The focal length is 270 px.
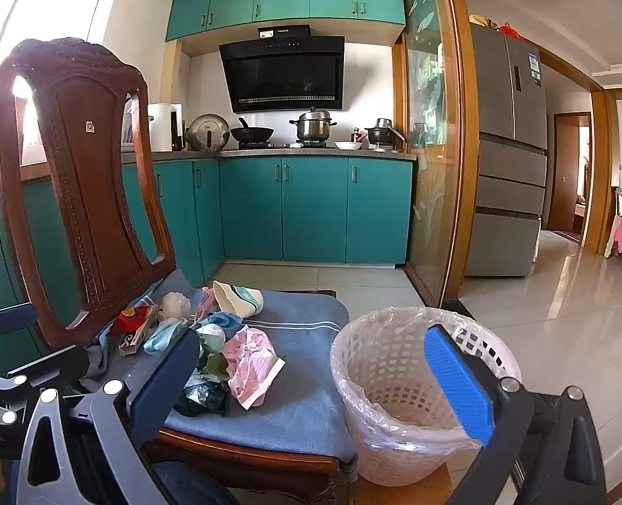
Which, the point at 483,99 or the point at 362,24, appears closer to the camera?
the point at 483,99

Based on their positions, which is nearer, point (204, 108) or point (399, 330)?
point (399, 330)

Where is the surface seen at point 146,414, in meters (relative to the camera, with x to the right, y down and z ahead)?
(-0.055, 0.054, 0.067)

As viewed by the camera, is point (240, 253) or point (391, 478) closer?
point (391, 478)

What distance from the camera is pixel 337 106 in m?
1.91

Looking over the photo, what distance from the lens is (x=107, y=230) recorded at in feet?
1.31

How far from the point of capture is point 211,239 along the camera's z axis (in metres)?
1.64

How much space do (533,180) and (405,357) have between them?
1790 millimetres

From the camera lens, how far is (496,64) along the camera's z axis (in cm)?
114.7

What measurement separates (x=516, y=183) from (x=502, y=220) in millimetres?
280

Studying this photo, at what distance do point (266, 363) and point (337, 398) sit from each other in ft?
0.34

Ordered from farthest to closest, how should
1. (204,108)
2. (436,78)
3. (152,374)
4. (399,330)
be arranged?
(204,108) > (436,78) > (399,330) > (152,374)

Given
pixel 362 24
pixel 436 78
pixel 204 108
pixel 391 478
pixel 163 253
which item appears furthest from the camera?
pixel 204 108

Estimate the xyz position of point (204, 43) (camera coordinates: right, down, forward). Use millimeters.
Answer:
(-885, -1720, 1625)

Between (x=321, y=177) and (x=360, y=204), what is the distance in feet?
0.99

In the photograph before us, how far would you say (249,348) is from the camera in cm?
34.9

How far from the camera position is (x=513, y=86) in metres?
1.18

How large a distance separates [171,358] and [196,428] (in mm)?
250

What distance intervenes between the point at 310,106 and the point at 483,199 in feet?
4.74

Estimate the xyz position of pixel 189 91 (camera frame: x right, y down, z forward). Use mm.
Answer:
(-1099, -1447, 1961)

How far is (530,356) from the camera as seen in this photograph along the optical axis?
2.862ft

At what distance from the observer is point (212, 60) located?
1864mm

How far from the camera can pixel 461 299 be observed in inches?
55.46
